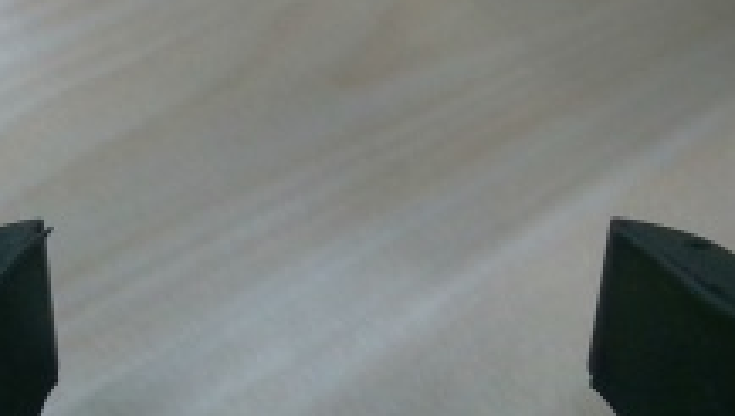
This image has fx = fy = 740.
Please tell me the depth of pixel (x=309, y=333) as seen from the camera.
Answer: Approximately 129mm.
camera to pixel (x=120, y=211) distance pls
Answer: Approximately 135mm.
Depth-wise, pixel (x=184, y=333) or pixel (x=62, y=18): which comes first?
Answer: Pixel (x=184, y=333).
What's the distance to pixel (x=662, y=143) from the camera position?
Answer: Approximately 167mm.
Depth estimate for pixel (x=242, y=414), please.
Answer: Approximately 119mm.
Looking at this photo, what's the depth of pixel (x=113, y=72)?
Answer: Approximately 153mm.
